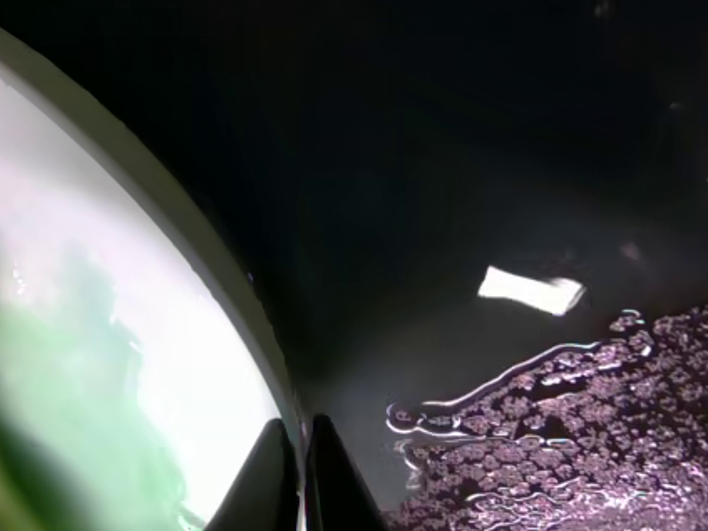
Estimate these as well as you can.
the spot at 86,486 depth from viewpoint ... 0.136 meters
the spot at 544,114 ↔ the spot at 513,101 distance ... 0.005 meters
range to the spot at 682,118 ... 0.076 meters
